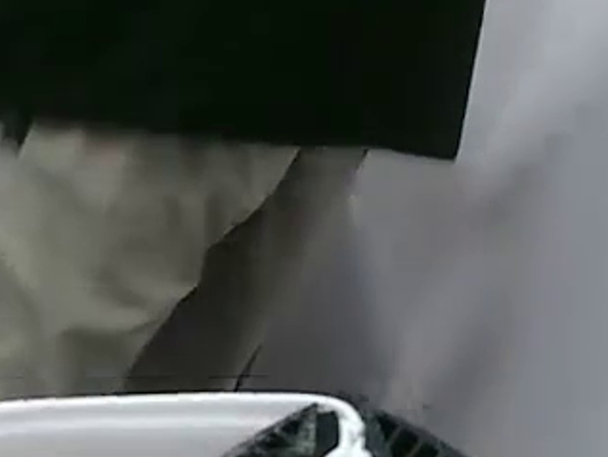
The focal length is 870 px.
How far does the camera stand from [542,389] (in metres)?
0.66

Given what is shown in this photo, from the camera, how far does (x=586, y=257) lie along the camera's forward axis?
2.127 feet

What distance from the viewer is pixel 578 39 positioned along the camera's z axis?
2.390 feet

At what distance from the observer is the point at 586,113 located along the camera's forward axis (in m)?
0.69

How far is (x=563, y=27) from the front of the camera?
75.6cm
